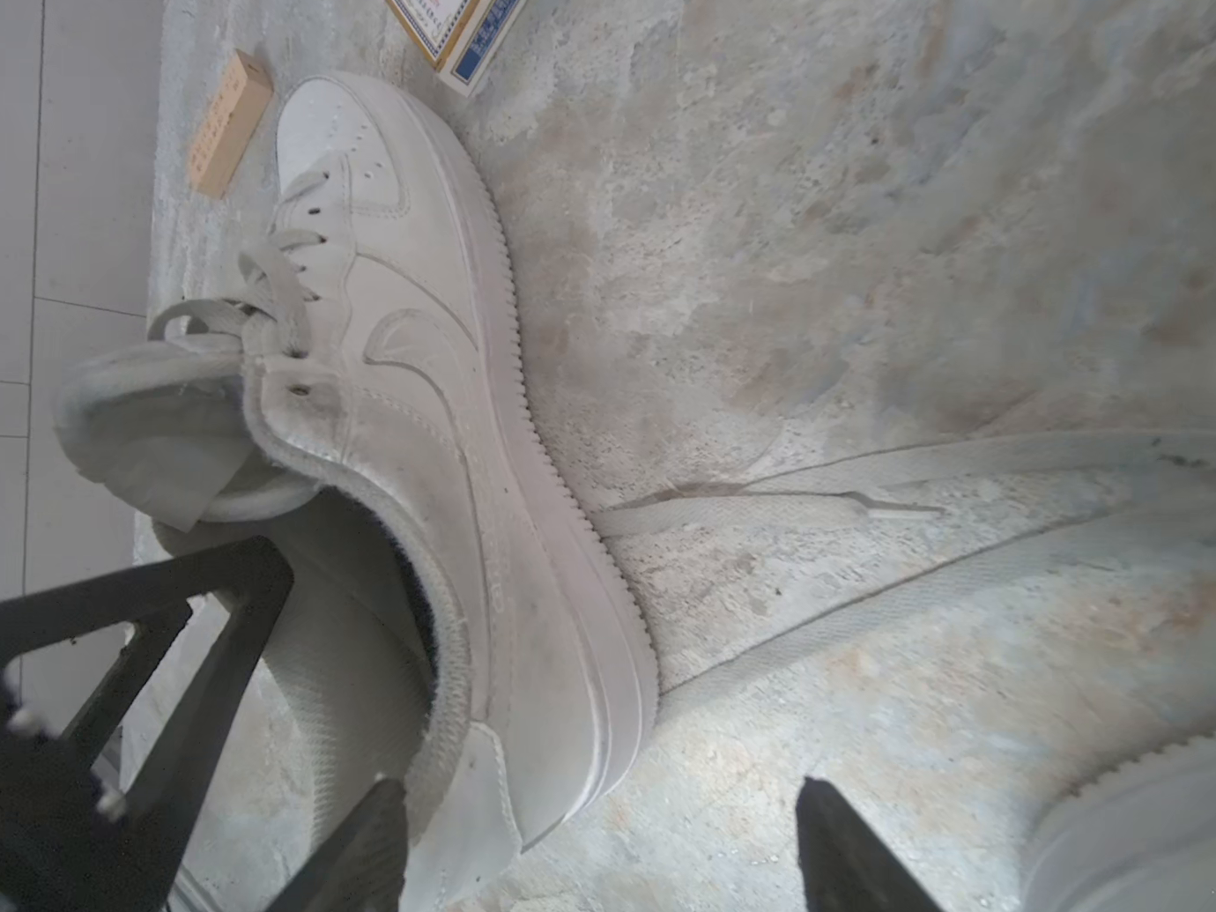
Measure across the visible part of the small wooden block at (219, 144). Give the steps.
Real size ≈ 8.2 cm
Edges: (198, 191), (257, 63)
Size in pixels = √((257 − 198)² + (191 − 63)²) = 141 px
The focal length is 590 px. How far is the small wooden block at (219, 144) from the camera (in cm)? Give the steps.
Distance = focal length × real size / size in pixels = 590 × 8.2 / 141 = 34.3 cm
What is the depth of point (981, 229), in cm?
15.2
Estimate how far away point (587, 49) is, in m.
0.216
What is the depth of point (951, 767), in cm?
15.9
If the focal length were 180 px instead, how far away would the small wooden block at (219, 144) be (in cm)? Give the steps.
Distance = focal length × real size / size in pixels = 180 × 8.2 / 141 = 10.5 cm
